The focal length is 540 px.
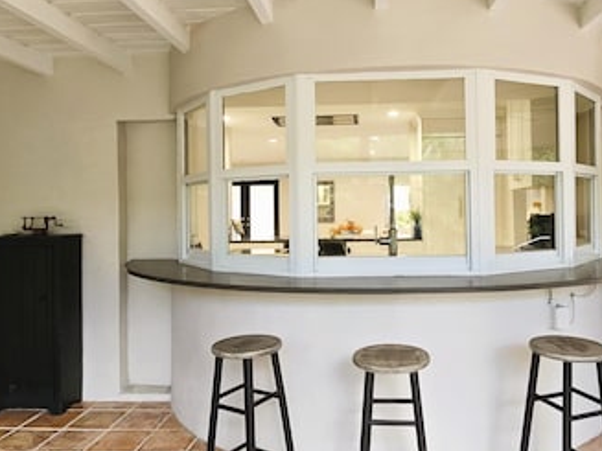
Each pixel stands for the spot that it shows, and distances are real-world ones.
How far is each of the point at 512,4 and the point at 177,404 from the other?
3028 mm

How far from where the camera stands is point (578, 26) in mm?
2921

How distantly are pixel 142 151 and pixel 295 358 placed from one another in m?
2.02

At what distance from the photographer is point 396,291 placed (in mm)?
2466

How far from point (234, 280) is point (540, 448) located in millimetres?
1774

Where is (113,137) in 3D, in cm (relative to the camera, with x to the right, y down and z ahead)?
(-129, -61, 379)

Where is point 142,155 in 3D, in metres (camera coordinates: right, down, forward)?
(-1.13, -0.51, 3.95)

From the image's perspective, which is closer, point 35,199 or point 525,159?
point 525,159

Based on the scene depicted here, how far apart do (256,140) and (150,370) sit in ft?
6.31

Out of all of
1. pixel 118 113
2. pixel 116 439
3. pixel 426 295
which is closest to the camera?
pixel 426 295

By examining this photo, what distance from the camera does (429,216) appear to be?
115 inches

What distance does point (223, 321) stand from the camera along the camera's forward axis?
298 centimetres

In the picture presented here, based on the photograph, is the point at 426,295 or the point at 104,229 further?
the point at 104,229

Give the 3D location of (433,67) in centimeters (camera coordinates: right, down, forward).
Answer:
(70, -84, 279)

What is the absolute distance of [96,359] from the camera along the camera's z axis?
3866mm

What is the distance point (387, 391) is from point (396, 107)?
149 centimetres

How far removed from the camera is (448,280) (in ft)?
8.75

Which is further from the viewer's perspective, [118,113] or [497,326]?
[118,113]

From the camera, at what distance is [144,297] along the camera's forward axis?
3.95 meters

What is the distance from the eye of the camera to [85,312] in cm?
386

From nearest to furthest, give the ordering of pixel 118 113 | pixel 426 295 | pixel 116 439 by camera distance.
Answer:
pixel 426 295 → pixel 116 439 → pixel 118 113

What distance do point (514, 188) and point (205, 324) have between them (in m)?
1.89

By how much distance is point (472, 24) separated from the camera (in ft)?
8.99
